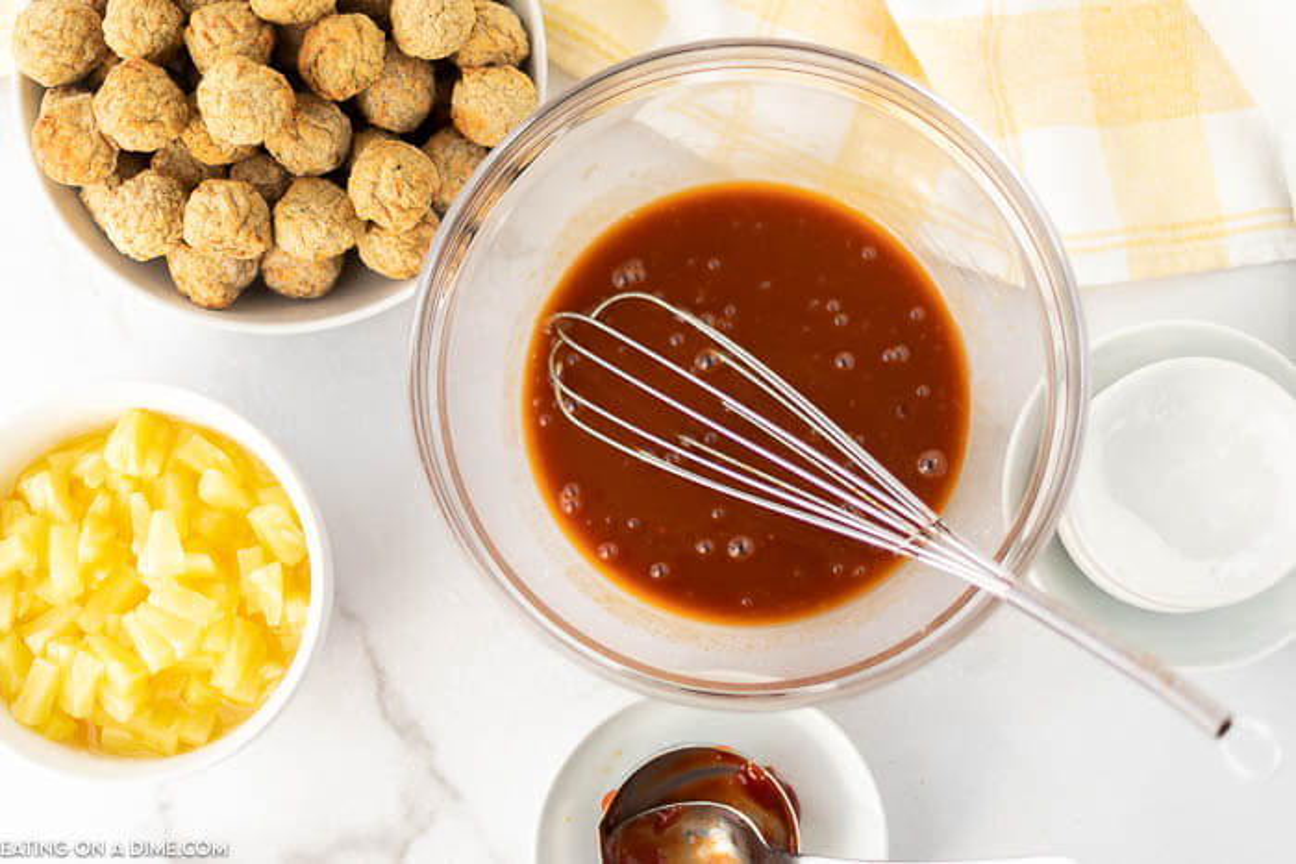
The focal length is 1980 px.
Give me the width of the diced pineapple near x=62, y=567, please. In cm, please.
1.0 centimetres
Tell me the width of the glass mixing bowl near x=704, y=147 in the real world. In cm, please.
20.5 centimetres
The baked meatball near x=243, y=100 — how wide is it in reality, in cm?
2.7 centimetres
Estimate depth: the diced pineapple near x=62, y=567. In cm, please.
62.4 centimetres
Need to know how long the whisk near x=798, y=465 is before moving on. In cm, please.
23.5 centimetres
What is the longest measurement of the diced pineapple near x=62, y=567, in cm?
2.5 centimetres
